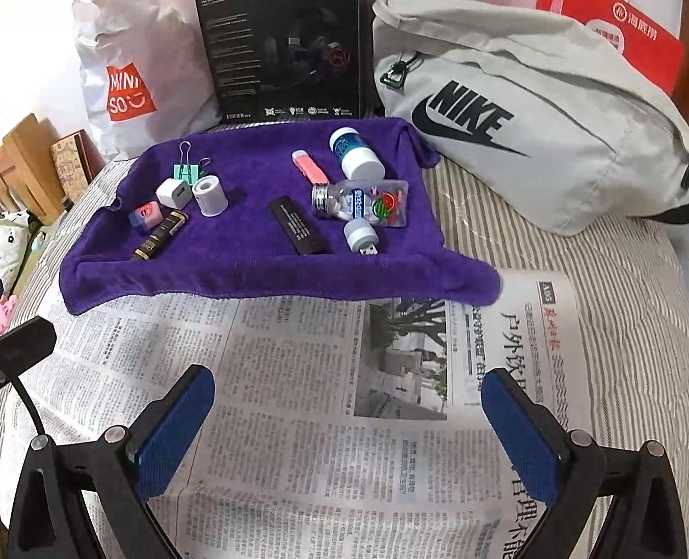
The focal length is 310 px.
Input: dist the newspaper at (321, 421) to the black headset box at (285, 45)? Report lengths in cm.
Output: Looks like 40.4 cm.
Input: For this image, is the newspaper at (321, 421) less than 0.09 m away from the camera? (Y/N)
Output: N.
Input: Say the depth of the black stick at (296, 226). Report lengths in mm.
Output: It's roughly 257 mm from the lens.
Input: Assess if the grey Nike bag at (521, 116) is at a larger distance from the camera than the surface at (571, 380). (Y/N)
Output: Y.
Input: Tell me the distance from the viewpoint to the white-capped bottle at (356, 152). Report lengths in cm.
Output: Somewhere near 27.8 cm.
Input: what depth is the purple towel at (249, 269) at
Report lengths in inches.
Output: Somewhere near 8.4 in.
